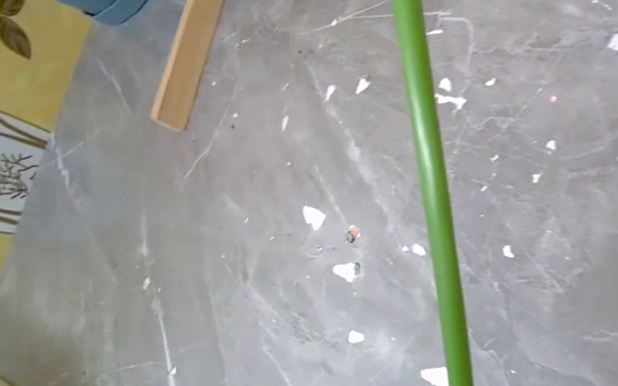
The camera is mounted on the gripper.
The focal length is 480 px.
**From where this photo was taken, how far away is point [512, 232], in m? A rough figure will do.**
Around 0.22 m.

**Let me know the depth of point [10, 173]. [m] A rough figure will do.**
The depth is 0.70 m.

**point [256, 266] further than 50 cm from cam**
No.

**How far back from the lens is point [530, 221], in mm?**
I'd say 219 mm.

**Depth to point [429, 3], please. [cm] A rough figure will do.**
31 cm from the camera.

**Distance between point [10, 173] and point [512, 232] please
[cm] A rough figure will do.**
My estimate is 64 cm.

